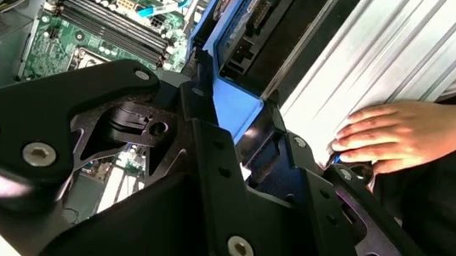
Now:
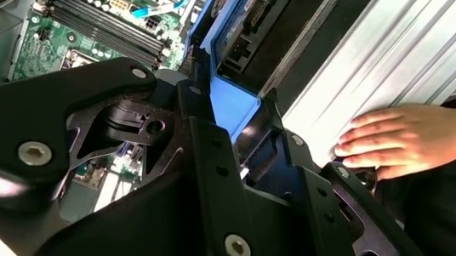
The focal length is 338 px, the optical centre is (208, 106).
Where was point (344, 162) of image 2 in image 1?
[342, 157]
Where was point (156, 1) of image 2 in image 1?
[160, 1]
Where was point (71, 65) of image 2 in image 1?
[79, 63]
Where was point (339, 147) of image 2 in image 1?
[337, 142]
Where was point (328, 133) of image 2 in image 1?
[326, 129]
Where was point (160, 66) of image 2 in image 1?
[164, 64]
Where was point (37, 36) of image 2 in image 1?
[46, 34]
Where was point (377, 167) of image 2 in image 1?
[373, 162]
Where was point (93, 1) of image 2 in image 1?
[100, 1]
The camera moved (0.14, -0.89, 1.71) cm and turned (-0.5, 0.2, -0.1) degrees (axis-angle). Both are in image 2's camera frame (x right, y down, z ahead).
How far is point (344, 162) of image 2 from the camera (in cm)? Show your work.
In image 1: (342, 157)
Lens distortion: small
Corrected for the turn = (342, 157) rotated by (0.5, -0.2, 0.1) degrees = (340, 154)
Shift in y = 154 − 162 = -8 px, too small to triangulate
Depth by eye ≈ 46.1 cm
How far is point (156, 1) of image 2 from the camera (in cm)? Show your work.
In image 1: (160, 1)
Lens distortion: small
Corrected for the turn = (160, 1) rotated by (0.5, -0.2, 0.1) degrees = (159, -2)
Shift in x = 159 − 156 = 3 px, too small to triangulate
Depth by eye ≈ 38.0 cm
